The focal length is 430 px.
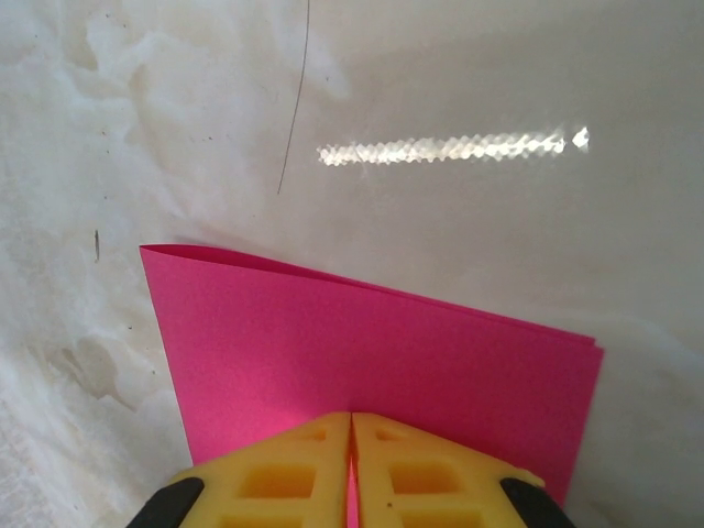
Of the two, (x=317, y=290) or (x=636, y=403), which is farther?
(x=317, y=290)

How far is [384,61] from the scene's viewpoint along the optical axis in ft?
0.21

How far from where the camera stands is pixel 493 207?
0.06 metres

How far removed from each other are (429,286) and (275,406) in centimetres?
5.4

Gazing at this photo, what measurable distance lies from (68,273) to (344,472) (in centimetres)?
12.3

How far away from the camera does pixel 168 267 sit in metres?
0.11

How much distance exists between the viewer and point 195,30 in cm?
8.0

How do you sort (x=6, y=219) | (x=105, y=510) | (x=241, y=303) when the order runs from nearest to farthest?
(x=241, y=303), (x=6, y=219), (x=105, y=510)

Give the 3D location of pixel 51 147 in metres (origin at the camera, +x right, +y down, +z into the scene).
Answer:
(-0.086, -0.034, 0.122)

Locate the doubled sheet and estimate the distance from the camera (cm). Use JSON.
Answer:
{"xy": [363, 342], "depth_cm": 8.2}

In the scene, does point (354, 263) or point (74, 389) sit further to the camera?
point (74, 389)

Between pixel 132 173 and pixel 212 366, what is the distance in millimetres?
52

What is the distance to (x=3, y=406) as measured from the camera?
23.9cm

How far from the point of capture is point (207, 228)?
9.7 cm

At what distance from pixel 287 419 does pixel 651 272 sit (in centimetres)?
8.0

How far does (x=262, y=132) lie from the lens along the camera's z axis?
8.0 centimetres

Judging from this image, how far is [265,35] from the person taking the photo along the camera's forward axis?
73 millimetres

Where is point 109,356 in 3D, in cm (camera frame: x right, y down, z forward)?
(-8.2, 3.0, 14.5)
